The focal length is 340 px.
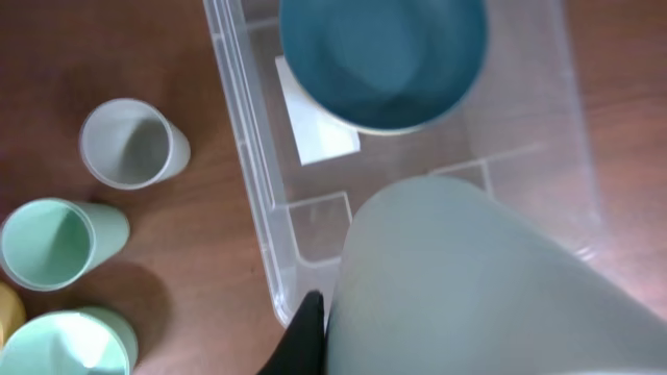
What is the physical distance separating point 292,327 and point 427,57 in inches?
14.15

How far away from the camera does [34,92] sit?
0.366m

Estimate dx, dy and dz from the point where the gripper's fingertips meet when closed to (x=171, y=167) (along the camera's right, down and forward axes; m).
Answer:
(-0.154, -0.054, 0.225)

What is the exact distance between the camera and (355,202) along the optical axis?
0.398m

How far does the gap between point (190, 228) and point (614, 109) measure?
1.772 ft

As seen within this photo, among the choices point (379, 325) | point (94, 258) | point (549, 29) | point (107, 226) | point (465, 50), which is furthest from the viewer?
point (549, 29)

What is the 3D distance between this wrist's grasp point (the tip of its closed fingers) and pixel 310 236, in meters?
0.302

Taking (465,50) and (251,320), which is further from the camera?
(251,320)

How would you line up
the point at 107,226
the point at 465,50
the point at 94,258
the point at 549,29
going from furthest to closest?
the point at 549,29
the point at 465,50
the point at 107,226
the point at 94,258

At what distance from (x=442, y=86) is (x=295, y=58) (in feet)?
0.508

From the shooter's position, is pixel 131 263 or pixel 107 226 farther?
pixel 131 263

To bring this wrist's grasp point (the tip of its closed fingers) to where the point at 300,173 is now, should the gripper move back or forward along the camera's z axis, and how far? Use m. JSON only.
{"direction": "forward", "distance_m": 0.297}

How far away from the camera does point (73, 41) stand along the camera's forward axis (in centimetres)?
36.9

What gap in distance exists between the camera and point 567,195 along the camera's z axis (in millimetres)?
421

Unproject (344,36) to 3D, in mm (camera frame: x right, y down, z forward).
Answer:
(11, -165, 367)

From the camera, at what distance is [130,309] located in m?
0.380

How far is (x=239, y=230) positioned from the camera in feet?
1.275

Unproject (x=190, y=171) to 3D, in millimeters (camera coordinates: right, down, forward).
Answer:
(-163, -19, 383)

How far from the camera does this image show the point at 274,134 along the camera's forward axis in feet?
1.275

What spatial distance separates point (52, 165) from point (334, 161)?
31.1 centimetres

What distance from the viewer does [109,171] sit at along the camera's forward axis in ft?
1.015

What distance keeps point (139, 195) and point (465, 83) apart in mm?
371

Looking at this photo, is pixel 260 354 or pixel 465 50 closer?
pixel 465 50

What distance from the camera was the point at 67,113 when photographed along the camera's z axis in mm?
369

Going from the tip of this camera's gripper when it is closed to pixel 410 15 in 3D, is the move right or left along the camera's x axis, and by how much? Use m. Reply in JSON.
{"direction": "right", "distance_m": 0.084}

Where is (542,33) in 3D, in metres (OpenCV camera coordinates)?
(0.257, -0.191, 0.414)

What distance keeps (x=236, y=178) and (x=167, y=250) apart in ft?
0.370
